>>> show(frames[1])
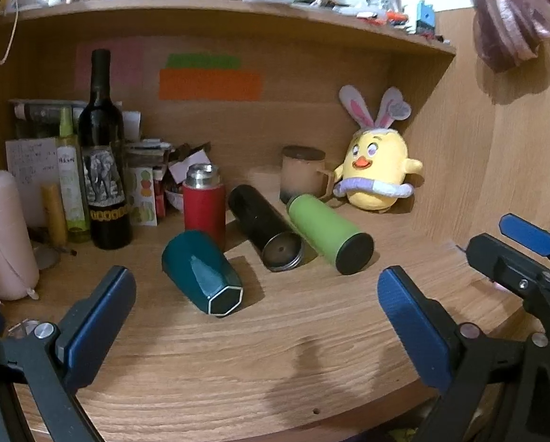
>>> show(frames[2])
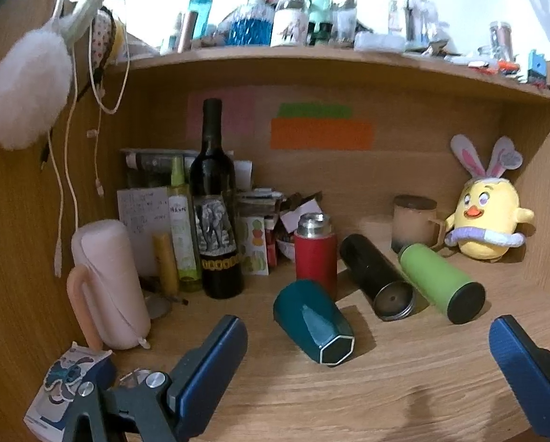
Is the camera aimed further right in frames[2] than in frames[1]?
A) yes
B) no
B
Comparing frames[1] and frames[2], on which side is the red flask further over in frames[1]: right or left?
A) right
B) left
B
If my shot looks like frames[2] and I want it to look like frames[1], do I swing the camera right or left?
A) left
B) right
B
